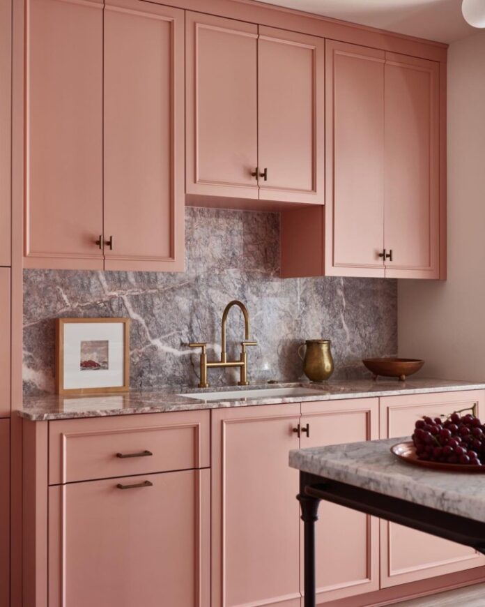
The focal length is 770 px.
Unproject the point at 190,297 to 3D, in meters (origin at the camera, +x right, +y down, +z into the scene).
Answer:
(-0.24, -0.03, 3.54)

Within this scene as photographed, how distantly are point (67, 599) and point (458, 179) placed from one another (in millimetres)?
2613

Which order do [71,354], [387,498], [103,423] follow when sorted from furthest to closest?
[71,354] → [103,423] → [387,498]

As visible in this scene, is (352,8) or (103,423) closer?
(103,423)

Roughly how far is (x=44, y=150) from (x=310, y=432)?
151 cm

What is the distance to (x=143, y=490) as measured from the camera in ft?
9.03

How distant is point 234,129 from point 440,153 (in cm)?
118

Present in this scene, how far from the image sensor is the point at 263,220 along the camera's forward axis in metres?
3.76

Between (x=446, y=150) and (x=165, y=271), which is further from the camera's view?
(x=446, y=150)

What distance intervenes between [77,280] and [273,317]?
1002mm

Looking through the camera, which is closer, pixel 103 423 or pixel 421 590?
pixel 103 423

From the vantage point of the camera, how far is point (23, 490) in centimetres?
273

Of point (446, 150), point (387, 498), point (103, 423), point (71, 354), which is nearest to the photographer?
point (387, 498)

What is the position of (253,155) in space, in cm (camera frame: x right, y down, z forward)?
(5, -64, 333)

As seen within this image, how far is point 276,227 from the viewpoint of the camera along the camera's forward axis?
3793 mm

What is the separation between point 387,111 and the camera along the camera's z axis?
370 cm

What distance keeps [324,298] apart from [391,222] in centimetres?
52

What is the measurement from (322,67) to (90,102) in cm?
112

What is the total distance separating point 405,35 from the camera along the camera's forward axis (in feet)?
12.3

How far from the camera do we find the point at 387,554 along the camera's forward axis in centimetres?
332

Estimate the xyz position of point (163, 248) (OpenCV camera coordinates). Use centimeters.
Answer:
(-32, -22, 312)

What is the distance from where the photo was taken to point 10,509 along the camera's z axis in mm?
2734

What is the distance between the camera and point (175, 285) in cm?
351
